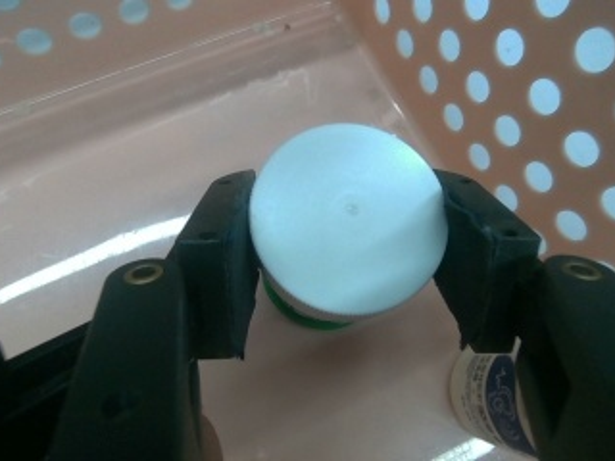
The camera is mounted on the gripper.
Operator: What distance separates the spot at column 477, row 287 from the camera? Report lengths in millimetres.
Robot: 78 millimetres.
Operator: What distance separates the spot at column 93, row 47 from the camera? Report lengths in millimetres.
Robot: 133 millimetres.
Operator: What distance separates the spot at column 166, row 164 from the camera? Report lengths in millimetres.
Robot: 140 millimetres.
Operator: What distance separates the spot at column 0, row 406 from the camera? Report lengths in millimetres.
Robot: 60 millimetres.
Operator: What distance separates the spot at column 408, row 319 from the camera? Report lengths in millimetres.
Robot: 132 millimetres.
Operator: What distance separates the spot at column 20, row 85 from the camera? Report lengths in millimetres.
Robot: 133 millimetres.
